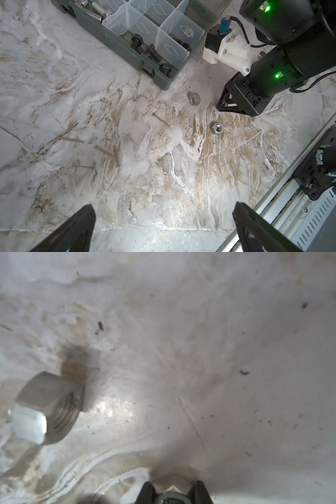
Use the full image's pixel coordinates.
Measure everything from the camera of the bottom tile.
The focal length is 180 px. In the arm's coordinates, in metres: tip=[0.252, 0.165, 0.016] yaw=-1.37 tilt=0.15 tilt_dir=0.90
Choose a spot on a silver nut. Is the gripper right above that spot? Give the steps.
Silver nut: at (171, 502)
Where the gripper would land: (171, 492)
Gap right in the picture ≈ 0.000 m
Gap up in the picture ≈ -0.003 m
Picture right, in the arm's axes = (cos(yaw), sin(yaw)) = (cos(-1.37), sin(-1.37)) = (0.199, -0.980)
Picture up, in the arm's axes = (-sin(yaw), cos(yaw)) = (0.980, 0.199)
Move = gap right × picture right + gap up × picture up = 0.000 × (0.199, -0.980) + (-0.003) × (0.980, 0.199) = (-0.003, -0.001) m
Goal = tip + move = (0.252, 0.165) + (-0.003, -0.001) = (0.249, 0.164) m
Distance to move = √((-0.003)² + (-0.001)²) = 0.003 m
Lined up (within 0.02 m)? 0.003 < 0.02, so yes
